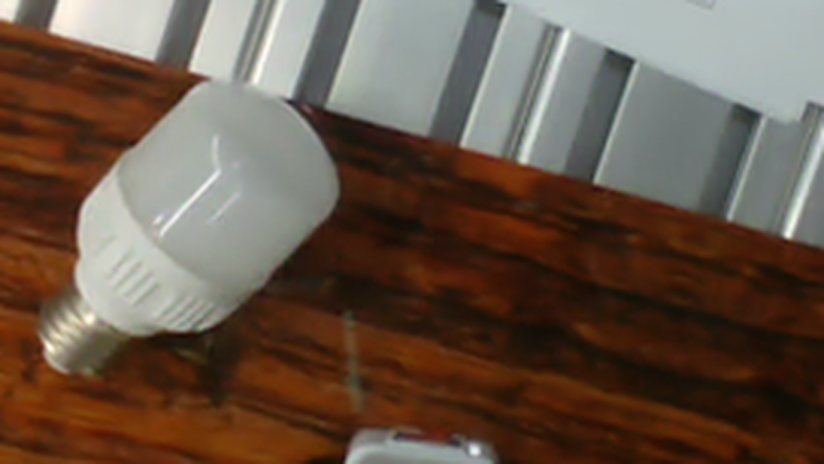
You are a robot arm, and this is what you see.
[INFO] longest extent of the light bulb at pixel [207, 204] (millimeters): 96
[INFO] the light bulb at pixel [207, 204] observed depth (millimeters): 331
[INFO] width of the light bulb at pixel [207, 204] (millimeters): 46
